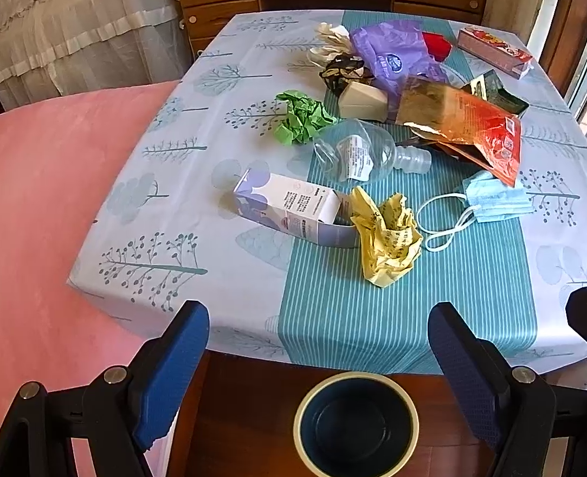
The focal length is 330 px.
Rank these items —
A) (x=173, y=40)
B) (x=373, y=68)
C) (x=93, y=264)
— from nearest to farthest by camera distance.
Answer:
(x=93, y=264) → (x=373, y=68) → (x=173, y=40)

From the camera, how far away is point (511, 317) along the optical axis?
0.24m

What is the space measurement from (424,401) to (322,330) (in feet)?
2.33

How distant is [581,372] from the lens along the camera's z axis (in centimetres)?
31.4

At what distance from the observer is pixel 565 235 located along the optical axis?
277 millimetres

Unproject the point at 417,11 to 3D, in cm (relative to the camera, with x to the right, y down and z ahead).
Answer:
(43.7, -81.8, 93.9)

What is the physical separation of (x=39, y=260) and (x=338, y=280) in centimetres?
57.9

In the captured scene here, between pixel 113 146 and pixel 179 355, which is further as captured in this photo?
pixel 113 146

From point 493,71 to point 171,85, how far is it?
2.336ft

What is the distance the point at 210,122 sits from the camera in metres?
0.42

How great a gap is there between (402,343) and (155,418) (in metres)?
0.23

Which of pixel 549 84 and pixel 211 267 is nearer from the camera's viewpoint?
pixel 211 267

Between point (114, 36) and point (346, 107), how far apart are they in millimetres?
1341

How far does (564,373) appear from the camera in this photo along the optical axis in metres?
0.35

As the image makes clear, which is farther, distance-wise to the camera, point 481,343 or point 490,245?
point 490,245

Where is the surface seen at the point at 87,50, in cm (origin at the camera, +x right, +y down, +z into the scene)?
(-99.6, -86.0, 116.6)

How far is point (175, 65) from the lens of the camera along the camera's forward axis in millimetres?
1347

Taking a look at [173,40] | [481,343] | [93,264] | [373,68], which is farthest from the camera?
[173,40]

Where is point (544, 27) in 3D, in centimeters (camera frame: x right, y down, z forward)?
(68.0, -57.5, 57.8)

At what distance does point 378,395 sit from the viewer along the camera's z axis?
69.7 centimetres

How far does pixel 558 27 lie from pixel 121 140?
1.22 metres

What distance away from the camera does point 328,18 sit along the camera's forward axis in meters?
0.58

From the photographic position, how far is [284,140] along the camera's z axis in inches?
13.04
